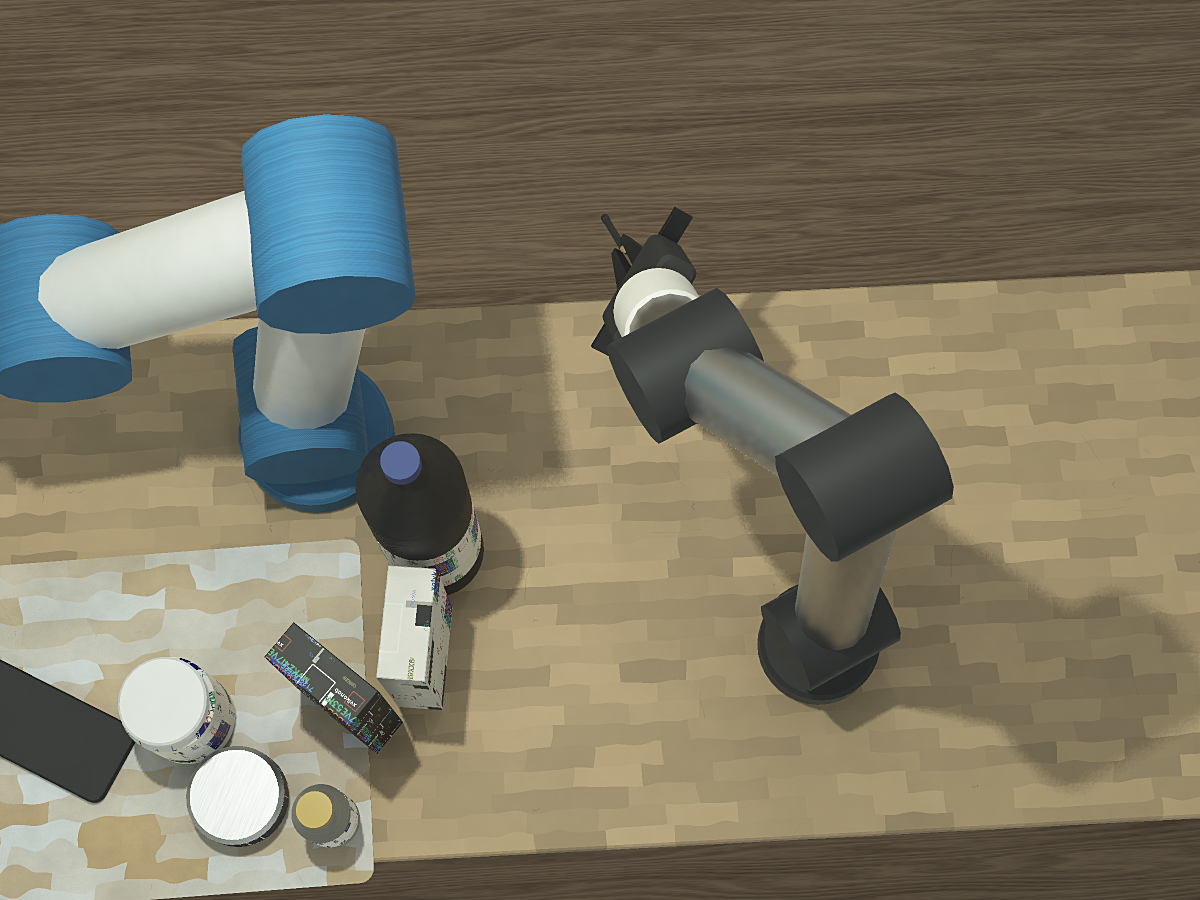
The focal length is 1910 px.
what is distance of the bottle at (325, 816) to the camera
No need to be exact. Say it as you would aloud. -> Five feet.
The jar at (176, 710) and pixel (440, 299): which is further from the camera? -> Pixel (440, 299).
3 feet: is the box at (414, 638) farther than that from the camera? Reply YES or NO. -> YES.
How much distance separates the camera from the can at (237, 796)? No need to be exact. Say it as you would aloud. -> Five feet.
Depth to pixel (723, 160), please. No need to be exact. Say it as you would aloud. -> Nine feet.
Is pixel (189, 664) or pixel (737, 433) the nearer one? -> Pixel (737, 433).
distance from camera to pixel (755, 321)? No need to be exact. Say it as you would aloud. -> Six feet.
